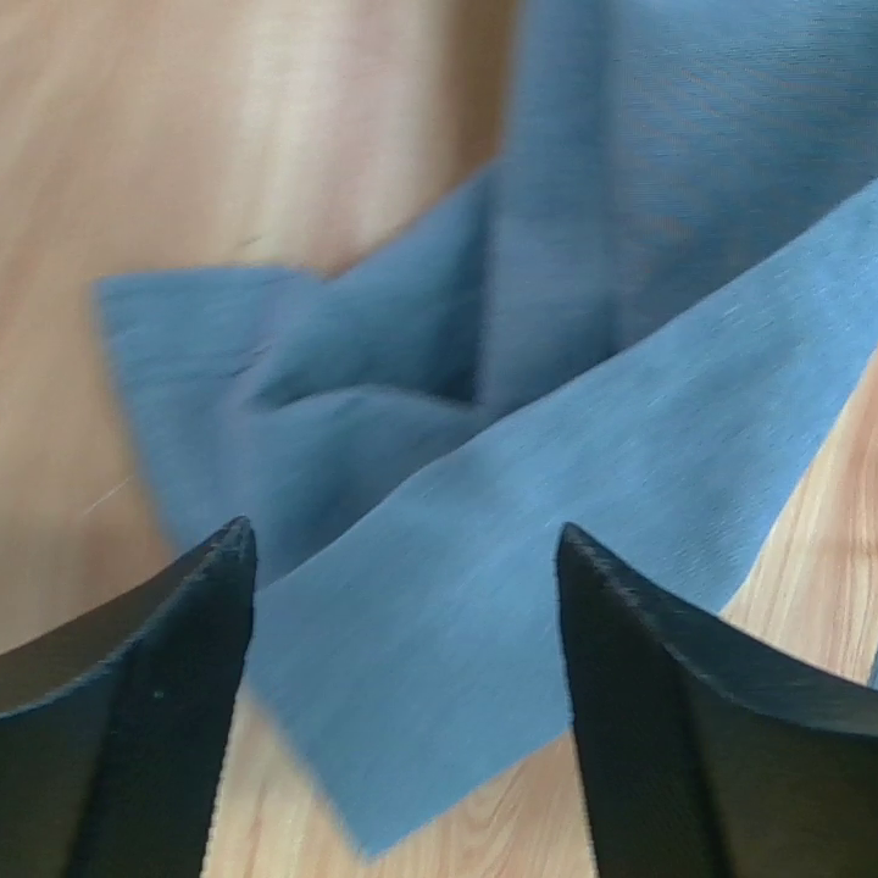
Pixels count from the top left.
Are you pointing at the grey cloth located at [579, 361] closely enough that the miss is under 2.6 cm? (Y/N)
N
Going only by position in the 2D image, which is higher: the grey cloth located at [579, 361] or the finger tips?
the grey cloth located at [579, 361]
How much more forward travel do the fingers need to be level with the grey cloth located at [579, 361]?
about 3 in
